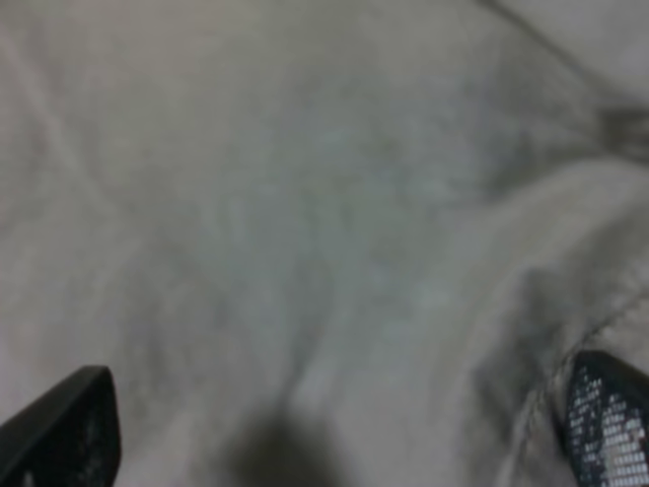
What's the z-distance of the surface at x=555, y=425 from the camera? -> 0.122 m.
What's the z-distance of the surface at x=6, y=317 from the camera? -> 0.160 m.
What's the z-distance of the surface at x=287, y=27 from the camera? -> 0.141 m.
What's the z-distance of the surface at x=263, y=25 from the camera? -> 0.143 m.
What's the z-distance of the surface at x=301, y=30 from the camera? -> 0.140 m.
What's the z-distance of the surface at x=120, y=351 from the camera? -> 0.154 m.
